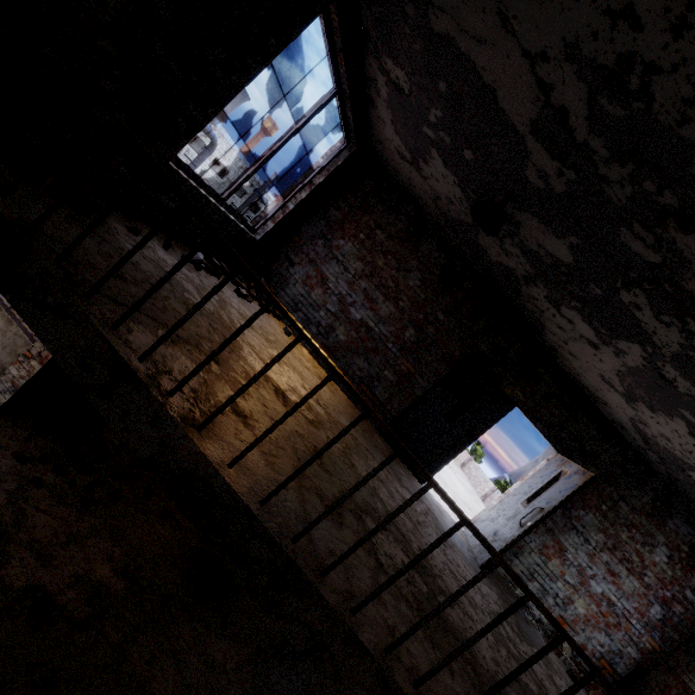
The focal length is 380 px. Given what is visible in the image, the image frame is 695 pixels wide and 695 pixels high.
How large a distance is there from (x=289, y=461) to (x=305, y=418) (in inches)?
43.3

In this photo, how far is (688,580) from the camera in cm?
629

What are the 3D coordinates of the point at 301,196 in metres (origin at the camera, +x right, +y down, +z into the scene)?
(-0.75, -2.47, 6.38)

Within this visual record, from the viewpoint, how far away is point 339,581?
7.08 ft

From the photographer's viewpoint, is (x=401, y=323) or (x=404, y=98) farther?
(x=401, y=323)

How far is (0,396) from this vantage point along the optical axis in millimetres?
5118

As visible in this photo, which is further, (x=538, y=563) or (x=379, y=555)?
(x=538, y=563)

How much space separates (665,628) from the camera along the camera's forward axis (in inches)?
249

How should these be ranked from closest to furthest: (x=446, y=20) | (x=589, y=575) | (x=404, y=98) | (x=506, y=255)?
(x=446, y=20), (x=404, y=98), (x=506, y=255), (x=589, y=575)

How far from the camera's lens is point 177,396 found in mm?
2219

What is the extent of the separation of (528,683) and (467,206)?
5.42m

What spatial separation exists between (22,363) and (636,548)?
9.93 m

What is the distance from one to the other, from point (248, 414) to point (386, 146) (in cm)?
507

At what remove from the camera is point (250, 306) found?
5.79 m

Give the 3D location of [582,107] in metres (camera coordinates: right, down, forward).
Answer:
(1.63, -1.65, 2.65)

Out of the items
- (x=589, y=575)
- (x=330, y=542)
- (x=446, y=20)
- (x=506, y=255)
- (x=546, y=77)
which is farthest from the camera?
(x=589, y=575)

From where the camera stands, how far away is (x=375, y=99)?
17.1 ft

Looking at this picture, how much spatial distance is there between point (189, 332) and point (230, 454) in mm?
1275

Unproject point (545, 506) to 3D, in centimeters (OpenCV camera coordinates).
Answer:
(298, 240, 559)

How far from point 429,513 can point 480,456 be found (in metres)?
75.1

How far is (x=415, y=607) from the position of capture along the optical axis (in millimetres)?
2729

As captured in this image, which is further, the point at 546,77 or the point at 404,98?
the point at 404,98

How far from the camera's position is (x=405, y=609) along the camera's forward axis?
2562 mm
